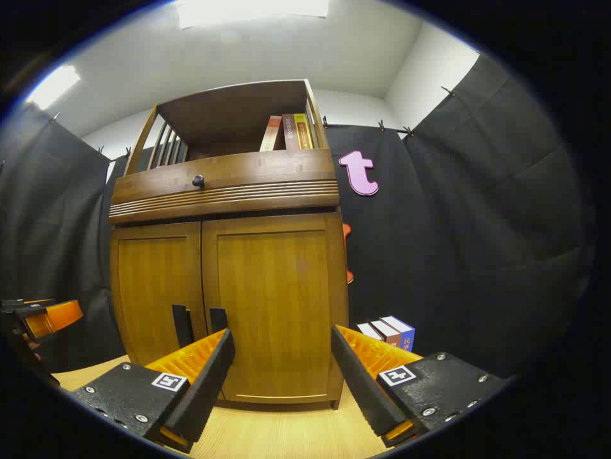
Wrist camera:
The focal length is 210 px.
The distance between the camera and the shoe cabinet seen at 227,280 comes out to 36.5cm.
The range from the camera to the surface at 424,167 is 99.4cm.
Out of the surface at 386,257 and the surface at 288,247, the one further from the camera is the surface at 386,257.
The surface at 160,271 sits 35.3cm from the camera.
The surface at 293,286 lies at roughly 37.1cm from the camera.
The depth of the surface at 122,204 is 35.6cm.
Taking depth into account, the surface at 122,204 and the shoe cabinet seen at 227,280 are 35.9cm apart.
